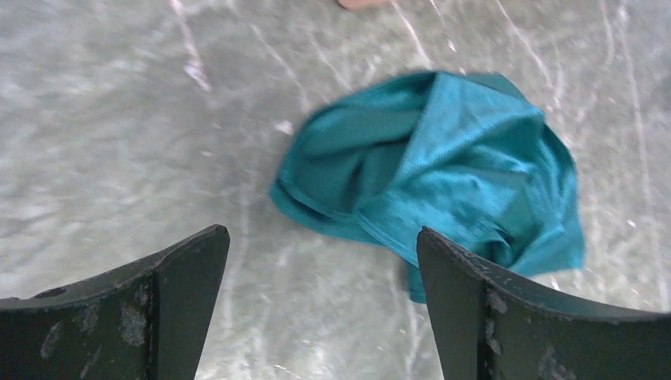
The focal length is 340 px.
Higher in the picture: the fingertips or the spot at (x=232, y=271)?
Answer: the fingertips
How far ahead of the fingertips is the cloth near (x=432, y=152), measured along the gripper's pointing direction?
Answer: 93mm
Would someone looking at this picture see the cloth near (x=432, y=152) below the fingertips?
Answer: no
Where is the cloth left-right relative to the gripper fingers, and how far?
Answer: right: 74mm
